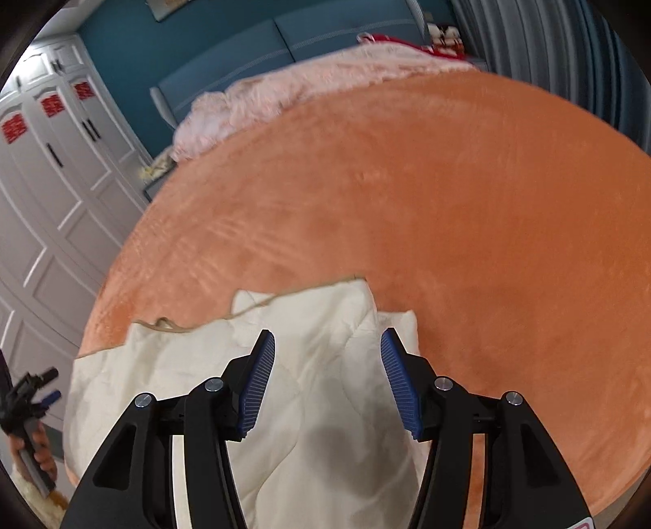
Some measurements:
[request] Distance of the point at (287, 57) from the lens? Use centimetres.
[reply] 115.9 centimetres
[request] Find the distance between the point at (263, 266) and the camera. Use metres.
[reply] 0.349 metres
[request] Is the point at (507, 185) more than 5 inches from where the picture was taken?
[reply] yes
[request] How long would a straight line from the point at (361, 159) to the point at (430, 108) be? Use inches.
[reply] 13.0 inches
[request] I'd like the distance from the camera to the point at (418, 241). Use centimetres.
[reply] 27.6 centimetres
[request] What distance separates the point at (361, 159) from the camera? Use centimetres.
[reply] 44.8 centimetres
